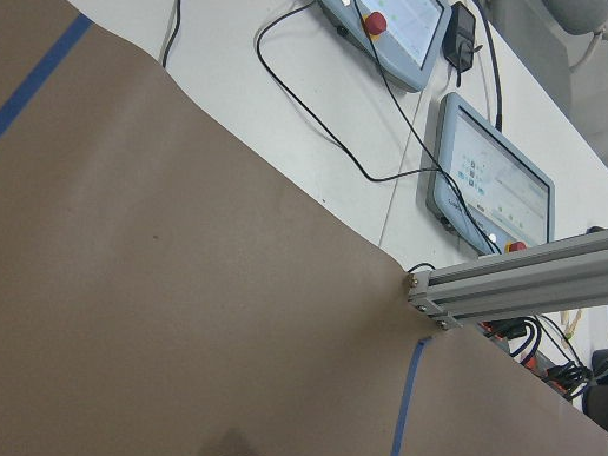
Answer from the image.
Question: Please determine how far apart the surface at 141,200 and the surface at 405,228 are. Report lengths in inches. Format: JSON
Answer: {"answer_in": 18.5}

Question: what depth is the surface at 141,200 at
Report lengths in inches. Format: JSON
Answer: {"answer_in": 14.5}

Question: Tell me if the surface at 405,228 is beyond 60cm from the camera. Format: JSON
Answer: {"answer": true}

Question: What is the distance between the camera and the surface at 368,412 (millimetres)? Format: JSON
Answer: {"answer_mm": 469}

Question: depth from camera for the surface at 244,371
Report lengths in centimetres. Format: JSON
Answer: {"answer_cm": 39.1}

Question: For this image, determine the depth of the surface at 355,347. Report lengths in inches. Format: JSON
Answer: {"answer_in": 18.7}

